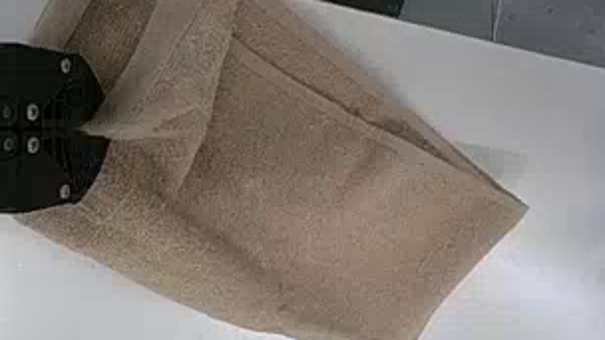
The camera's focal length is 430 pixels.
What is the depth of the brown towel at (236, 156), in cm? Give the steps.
True size ≈ 19.1 cm
Edges: (133, 279), (330, 46)
Apparent size = sqrt((330 - 133)^2 + (279 - 46)^2) = 305 px
Distance from the camera = focal length * true size / apparent size = 430 * 19.1 / 305 = 26.9 cm
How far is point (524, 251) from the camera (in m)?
0.426
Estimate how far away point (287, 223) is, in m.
0.297
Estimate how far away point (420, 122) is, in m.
0.313
